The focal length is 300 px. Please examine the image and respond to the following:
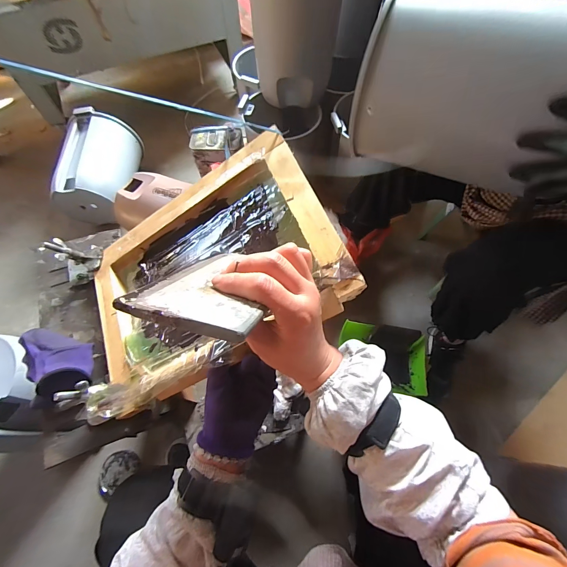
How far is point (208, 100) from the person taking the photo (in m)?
1.713

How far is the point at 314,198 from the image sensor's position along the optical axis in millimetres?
354

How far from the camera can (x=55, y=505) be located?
0.850m

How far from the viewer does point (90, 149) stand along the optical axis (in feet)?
3.469

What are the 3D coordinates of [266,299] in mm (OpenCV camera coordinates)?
(-13, 12, 222)

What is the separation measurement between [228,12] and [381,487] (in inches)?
64.79

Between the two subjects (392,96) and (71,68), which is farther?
(71,68)

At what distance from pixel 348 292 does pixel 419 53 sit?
0.343 m

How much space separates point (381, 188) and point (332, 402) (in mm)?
630

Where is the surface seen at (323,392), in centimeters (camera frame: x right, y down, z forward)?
(3.8, 10.4, 27.9)

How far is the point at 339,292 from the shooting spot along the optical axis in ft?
1.000

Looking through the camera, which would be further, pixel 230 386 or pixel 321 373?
pixel 230 386

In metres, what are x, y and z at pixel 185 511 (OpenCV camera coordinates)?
(-0.103, 0.241, 0.313)

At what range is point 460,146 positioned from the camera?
429 millimetres

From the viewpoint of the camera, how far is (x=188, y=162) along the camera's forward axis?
1.419 meters

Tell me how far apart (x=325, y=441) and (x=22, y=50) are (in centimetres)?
152.5

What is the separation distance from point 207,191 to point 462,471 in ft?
1.440

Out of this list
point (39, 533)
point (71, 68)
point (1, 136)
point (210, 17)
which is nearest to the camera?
point (39, 533)

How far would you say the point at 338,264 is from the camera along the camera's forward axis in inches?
12.33

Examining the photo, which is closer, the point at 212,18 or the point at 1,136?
the point at 1,136

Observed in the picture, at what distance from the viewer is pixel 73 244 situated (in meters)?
0.534

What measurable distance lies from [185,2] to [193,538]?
1.960 m

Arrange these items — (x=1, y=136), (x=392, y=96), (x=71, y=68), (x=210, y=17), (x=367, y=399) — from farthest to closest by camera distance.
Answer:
(x=210, y=17) > (x=1, y=136) > (x=71, y=68) > (x=392, y=96) > (x=367, y=399)
